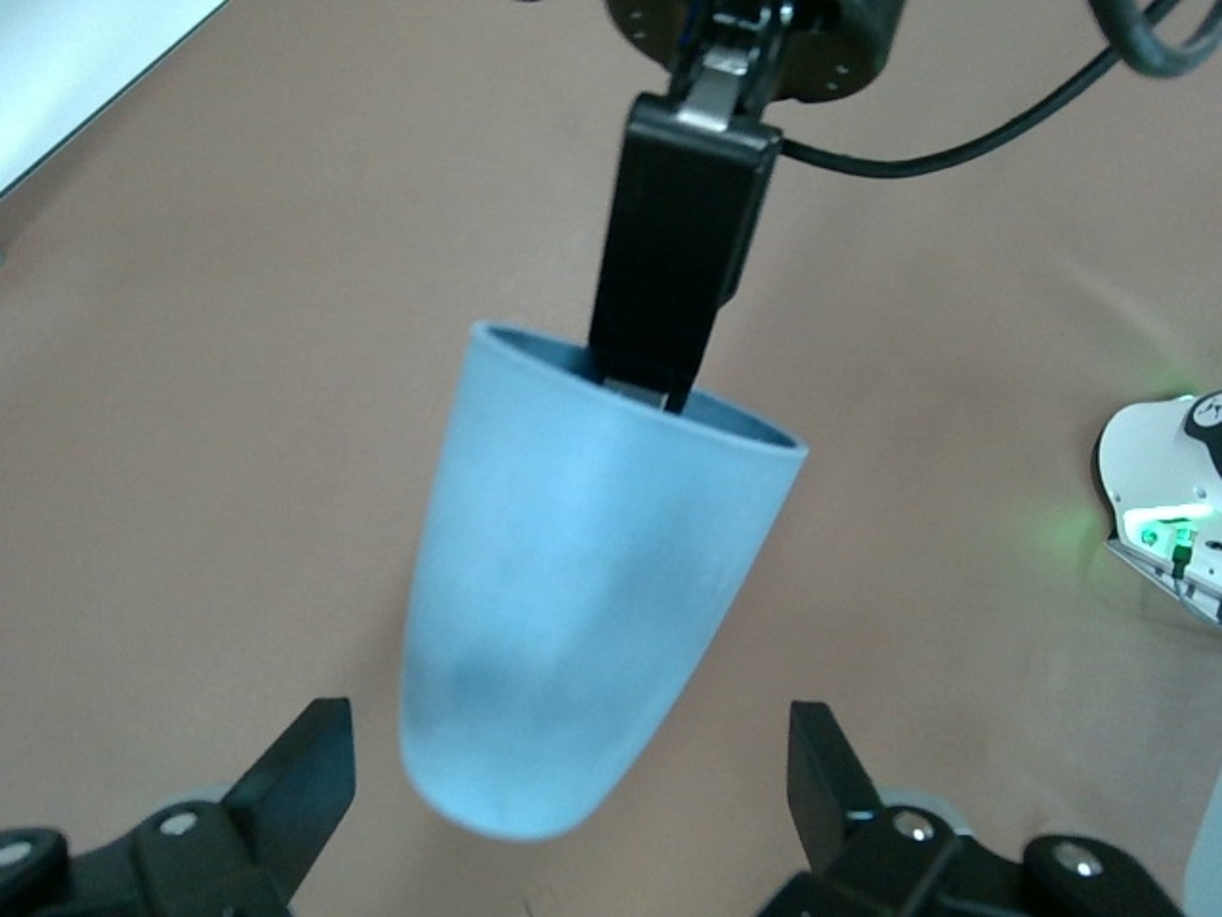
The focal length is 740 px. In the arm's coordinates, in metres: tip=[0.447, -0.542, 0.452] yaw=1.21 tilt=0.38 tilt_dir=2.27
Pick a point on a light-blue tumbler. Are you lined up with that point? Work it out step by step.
Light-blue tumbler: at (596, 530)
Going straight down, the gripper lands at: (570, 746)
Gap right in the image ≈ -0.001 m
Gap up in the image ≈ 0.041 m
Image right, in the arm's axes = (cos(yaw), sin(yaw)) = (cos(1.21), sin(1.21)) = (0.353, 0.936)
Image up, in the arm's axes = (-sin(yaw), cos(yaw)) = (-0.936, 0.353)
Move = gap right · image right + gap up · image up = -0.001 · (0.353, 0.936) + 0.041 · (-0.936, 0.353) = (-0.039, 0.014) m
Target = tip + move = (0.447, -0.542) + (-0.039, 0.014) = (0.408, -0.528) m
Distance to move = √((-0.039)² + 0.014²) = 0.041 m
Lined up (within 0.02 m)? 0.041 ≥ 0.02, so no
